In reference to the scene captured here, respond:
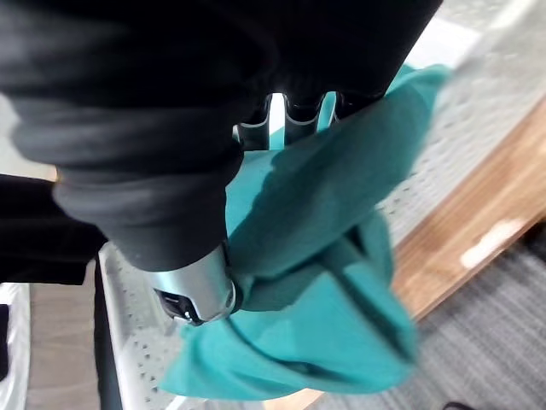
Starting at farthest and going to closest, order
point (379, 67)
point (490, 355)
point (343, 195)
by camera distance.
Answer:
point (490, 355), point (343, 195), point (379, 67)

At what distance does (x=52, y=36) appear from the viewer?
0.129 ft

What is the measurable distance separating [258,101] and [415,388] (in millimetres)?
791

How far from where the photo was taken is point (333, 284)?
0.10 metres

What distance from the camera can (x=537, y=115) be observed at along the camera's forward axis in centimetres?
18.5

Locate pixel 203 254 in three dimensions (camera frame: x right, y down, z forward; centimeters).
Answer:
(-1.7, 1.1, 7.1)

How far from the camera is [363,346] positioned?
4.03 inches

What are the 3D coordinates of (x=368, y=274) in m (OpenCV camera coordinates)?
(0.041, 0.024, 0.103)

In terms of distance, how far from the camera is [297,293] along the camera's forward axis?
0.313 ft

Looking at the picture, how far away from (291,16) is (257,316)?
9.3 cm

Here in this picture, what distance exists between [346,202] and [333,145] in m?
0.03

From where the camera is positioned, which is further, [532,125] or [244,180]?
[532,125]

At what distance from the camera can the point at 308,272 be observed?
0.10 m

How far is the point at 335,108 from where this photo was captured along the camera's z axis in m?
0.12

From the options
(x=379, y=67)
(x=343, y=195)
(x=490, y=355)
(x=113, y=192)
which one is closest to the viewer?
(x=113, y=192)

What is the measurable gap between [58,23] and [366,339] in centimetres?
12.3

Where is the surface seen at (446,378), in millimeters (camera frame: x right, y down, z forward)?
(410, 370, 581)

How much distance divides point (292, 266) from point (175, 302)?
42mm

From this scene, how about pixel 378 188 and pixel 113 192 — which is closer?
pixel 113 192

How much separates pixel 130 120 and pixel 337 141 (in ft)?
0.29

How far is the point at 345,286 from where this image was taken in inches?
3.89

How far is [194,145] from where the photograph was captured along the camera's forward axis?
53 mm

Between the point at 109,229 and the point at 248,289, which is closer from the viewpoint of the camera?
the point at 109,229
